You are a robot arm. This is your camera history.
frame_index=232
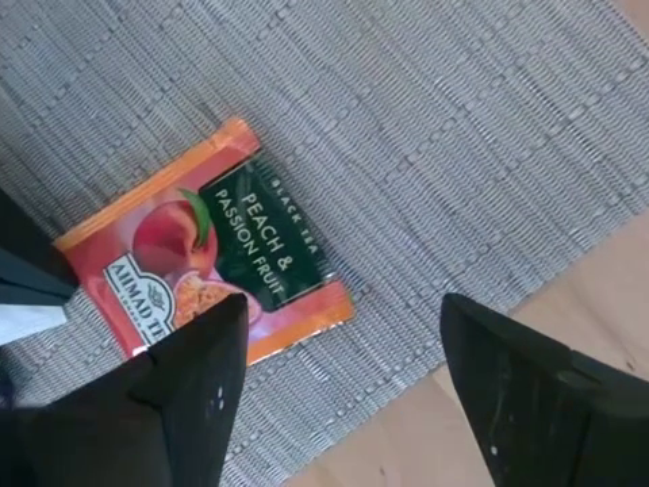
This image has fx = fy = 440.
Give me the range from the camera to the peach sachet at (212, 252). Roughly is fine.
Around 12 cm.

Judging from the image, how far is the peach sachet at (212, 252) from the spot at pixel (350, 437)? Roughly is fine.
Around 7 cm.

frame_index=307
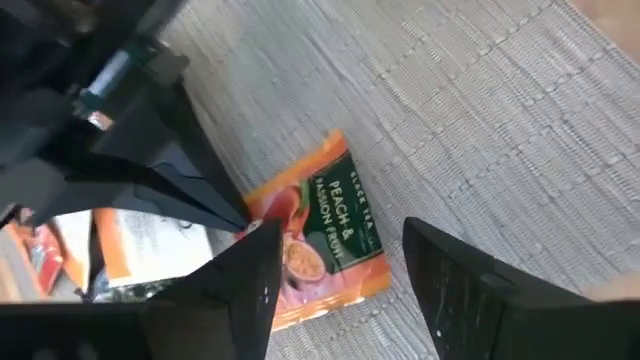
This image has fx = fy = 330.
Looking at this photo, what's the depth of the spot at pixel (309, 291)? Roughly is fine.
Around 14 cm.

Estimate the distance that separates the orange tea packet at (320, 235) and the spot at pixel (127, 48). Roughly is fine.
Around 10 cm.

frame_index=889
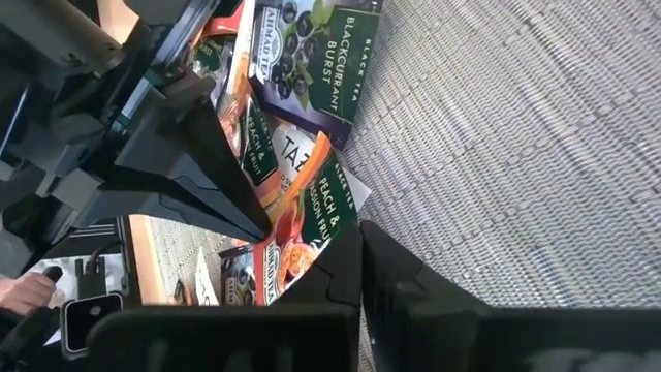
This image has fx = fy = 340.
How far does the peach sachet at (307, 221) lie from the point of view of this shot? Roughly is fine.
Around 14 cm.

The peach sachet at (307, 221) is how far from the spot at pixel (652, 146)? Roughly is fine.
Around 11 cm.

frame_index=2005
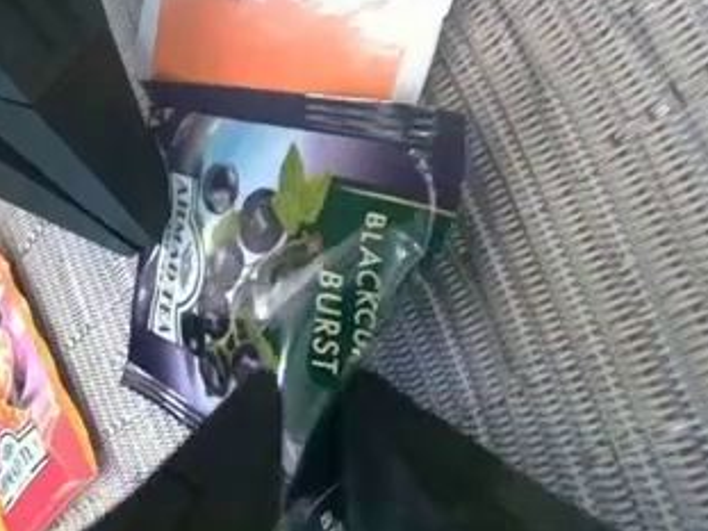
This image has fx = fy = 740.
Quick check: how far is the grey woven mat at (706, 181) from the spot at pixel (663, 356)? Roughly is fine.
Around 2 cm.

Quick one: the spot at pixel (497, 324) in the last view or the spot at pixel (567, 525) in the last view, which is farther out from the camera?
The spot at pixel (497, 324) in the last view.

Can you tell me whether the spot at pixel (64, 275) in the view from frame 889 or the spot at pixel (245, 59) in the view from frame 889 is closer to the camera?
The spot at pixel (245, 59) in the view from frame 889.

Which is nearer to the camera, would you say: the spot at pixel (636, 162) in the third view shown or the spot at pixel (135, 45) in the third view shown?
The spot at pixel (636, 162) in the third view shown.

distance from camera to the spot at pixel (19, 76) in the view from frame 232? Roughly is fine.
Around 14 cm.

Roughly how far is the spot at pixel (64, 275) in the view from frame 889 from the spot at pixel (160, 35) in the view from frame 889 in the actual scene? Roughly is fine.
Around 31 cm.

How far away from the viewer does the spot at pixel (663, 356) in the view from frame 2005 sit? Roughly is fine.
Around 9 cm.

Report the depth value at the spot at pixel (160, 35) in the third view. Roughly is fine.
Around 12 cm.

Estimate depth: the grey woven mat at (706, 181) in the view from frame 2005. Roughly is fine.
Around 8 cm.

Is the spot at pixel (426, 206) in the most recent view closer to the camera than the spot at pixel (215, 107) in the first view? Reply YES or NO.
YES.

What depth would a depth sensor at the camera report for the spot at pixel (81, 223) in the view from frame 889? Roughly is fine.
Around 14 cm.

